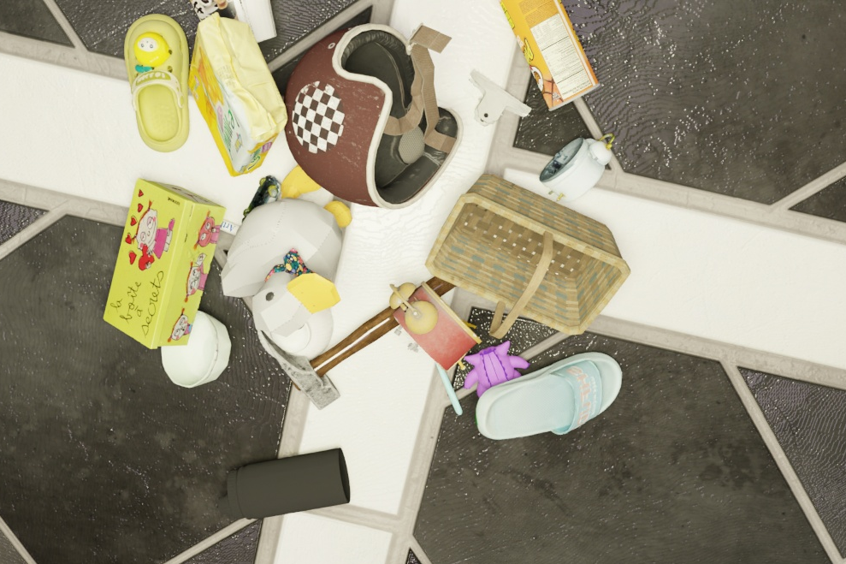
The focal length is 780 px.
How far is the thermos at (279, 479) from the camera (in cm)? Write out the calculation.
Edges: (226, 496), (348, 475)
True size parallel to the image plane ≈ 19.2 cm
Size in pixels = sqrt((348 - 226)^2 + (496 - 475)^2) = 124 px
Depth = focal length * true size / size in pixels = 780 * 19.2 / 124 = 120.8 cm
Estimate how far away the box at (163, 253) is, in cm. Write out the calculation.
Edges: (184, 188), (142, 344)
True size parallel to the image plane ≈ 23.4 cm
Size in pixels = sqrt((184 - 142)^2 + (344 - 188)^2) = 162 px
Depth = focal length * true size / size in pixels = 780 * 23.4 / 162 = 112.7 cm
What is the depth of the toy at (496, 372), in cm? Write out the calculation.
Edges: (463, 388), (523, 359)
True size parallel to the image plane ≈ 10.1 cm
Size in pixels = sqrt((523 - 463)^2 + (388 - 359)^2) = 67 px
Depth = focal length * true size / size in pixels = 780 * 10.1 / 67 = 117.6 cm
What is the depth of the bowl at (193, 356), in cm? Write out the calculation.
Edges: (170, 380), (226, 326)
True size parallel to the image plane ≈ 11.7 cm
Size in pixels = sqrt((226 - 170)^2 + (380 - 326)^2) = 78 px
Depth = focal length * true size / size in pixels = 780 * 11.7 / 78 = 117.0 cm
